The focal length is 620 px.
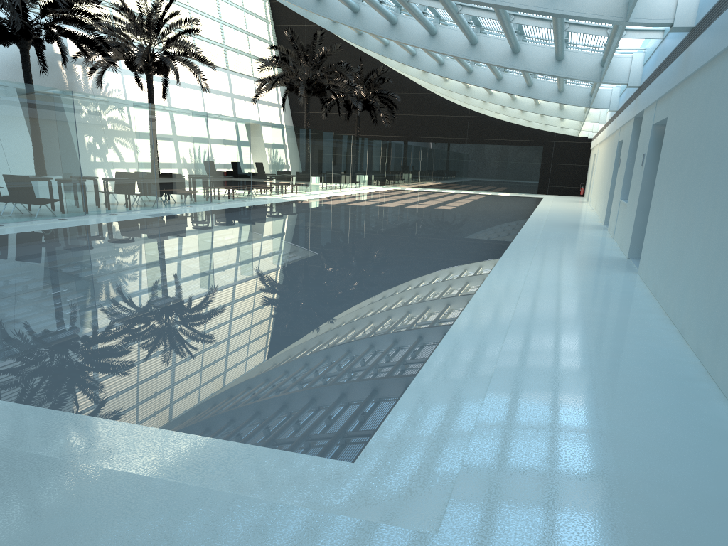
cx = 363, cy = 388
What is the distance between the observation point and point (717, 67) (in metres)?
6.21

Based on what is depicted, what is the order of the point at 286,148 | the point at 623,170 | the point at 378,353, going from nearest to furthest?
the point at 378,353 < the point at 623,170 < the point at 286,148

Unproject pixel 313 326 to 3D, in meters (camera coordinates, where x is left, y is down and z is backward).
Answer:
(0.49, -0.60, -5.99)

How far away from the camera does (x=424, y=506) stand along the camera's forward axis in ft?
9.49

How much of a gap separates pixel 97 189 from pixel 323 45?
2894cm

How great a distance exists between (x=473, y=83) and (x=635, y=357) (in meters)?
17.1

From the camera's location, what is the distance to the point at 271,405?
13.3 ft

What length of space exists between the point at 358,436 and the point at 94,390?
6.14ft

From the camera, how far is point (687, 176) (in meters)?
6.91

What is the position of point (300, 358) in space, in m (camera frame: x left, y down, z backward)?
(0.52, -0.24, -5.02)

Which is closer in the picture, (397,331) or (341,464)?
(341,464)

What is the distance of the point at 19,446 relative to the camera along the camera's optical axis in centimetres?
330

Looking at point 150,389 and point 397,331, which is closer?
point 150,389

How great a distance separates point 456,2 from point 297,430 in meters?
10.5

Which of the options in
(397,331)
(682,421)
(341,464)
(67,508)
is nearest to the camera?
(67,508)

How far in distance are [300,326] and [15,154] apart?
9922 millimetres

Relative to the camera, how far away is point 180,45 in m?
22.8

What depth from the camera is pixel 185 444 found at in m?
3.43

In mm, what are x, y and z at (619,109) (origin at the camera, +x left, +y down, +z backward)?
(-7547, -8224, -18303)

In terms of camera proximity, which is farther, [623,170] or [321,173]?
[321,173]

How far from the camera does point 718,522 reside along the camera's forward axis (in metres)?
2.83

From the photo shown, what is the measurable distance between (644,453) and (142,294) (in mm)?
5573

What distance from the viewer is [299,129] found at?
25.3 m
